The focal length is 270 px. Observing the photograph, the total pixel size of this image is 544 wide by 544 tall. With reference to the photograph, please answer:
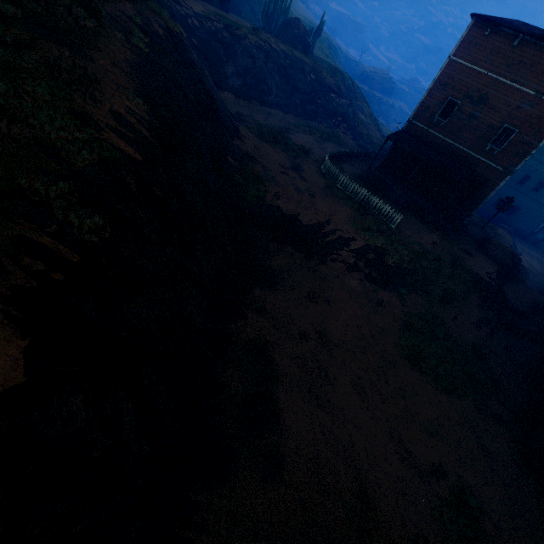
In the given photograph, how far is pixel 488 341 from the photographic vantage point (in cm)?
1627

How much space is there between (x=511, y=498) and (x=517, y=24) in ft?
81.6

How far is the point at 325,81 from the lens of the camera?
115ft

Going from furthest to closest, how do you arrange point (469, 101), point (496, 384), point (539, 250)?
point (539, 250) → point (469, 101) → point (496, 384)

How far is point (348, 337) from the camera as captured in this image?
39.8 ft

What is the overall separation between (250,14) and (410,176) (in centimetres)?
4989

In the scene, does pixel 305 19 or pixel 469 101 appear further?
pixel 305 19

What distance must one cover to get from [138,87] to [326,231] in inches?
425

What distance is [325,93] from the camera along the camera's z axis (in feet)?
113

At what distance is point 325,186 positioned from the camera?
19172 millimetres

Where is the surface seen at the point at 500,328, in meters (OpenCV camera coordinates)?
(15.01, 3.72, 17.89)

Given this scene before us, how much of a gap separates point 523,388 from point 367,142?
32046 millimetres

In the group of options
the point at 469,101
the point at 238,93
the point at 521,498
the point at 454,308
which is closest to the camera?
the point at 521,498

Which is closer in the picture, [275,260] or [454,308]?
[275,260]

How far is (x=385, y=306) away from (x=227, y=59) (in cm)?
2794

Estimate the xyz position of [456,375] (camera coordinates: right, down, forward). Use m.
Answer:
(8.73, 4.90, 12.90)

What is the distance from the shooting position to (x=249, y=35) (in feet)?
93.8

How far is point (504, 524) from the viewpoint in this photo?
344 inches

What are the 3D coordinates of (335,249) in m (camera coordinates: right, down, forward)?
(3.57, -1.27, 15.34)

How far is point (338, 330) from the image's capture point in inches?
481

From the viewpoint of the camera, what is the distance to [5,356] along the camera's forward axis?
3.25m

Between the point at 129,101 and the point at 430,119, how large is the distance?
20665mm

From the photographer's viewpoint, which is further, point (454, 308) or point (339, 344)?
point (454, 308)
